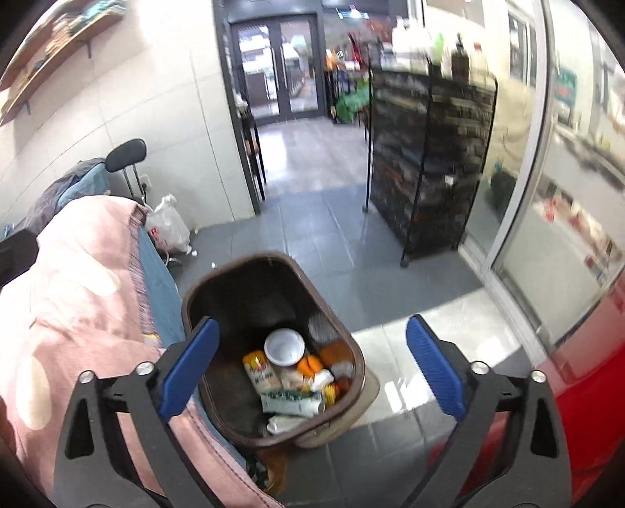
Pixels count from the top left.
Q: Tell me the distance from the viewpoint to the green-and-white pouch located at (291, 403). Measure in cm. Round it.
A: ~39 cm
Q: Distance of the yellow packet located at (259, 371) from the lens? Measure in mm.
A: ~478 mm
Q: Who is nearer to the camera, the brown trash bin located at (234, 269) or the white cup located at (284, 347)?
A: the brown trash bin
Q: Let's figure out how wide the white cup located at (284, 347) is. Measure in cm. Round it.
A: ~10 cm
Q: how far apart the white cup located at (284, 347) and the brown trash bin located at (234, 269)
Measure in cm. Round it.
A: ~24 cm
